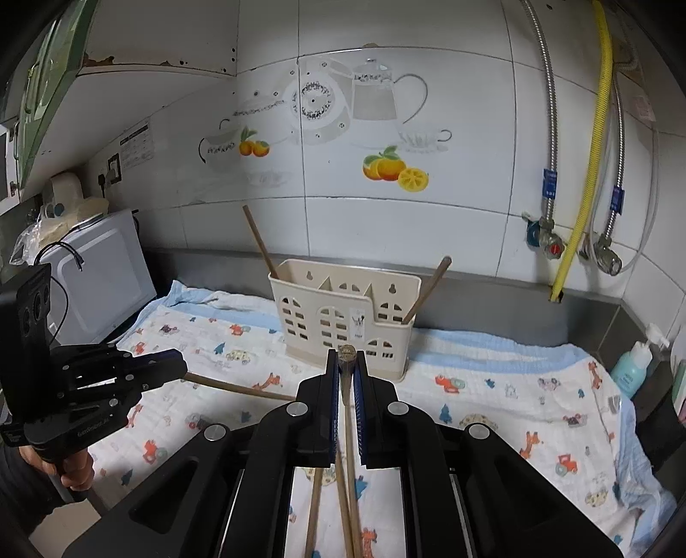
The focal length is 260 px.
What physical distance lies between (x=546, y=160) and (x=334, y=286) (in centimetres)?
38.7

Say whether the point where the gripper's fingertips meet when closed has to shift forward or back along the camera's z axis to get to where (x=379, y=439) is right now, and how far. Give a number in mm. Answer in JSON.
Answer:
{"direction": "back", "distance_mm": 57}

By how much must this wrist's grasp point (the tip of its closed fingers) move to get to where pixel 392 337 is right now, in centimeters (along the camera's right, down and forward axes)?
(6.1, 2.0, 19.1)

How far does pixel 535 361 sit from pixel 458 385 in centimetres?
16.8

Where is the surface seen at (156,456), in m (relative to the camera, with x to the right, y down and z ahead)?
(-0.249, 0.220, 0.234)

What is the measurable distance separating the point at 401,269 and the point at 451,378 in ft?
0.629

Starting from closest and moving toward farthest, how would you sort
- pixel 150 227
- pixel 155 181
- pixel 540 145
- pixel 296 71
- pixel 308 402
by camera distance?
1. pixel 308 402
2. pixel 540 145
3. pixel 296 71
4. pixel 155 181
5. pixel 150 227

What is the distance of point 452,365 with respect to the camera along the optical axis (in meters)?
0.379

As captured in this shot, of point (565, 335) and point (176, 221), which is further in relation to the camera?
point (176, 221)

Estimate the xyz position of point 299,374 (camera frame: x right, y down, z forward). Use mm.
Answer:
(-65, 124, 381)

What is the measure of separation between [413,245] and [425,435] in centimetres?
37.6

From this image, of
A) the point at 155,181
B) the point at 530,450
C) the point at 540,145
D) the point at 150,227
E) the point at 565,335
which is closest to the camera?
the point at 530,450

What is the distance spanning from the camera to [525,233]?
0.340m

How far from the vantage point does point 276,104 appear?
0.346m

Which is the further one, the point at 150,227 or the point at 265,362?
the point at 150,227

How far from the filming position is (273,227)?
0.468 m

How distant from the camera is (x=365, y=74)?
0.290m

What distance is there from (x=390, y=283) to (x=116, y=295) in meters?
0.599

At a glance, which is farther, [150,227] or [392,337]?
[150,227]

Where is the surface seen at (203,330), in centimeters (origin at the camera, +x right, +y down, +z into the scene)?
(-27.6, 7.6, 46.9)

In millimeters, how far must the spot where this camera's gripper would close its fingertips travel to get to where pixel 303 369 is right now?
279

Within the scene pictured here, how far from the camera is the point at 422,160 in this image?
0.340m

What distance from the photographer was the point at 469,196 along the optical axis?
1.133ft

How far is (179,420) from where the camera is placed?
0.963 ft

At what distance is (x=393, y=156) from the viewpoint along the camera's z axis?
1.147 ft

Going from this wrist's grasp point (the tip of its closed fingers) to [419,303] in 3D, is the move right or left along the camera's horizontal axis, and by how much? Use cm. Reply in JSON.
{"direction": "right", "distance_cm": 7.7}

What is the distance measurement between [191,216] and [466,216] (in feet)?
1.826
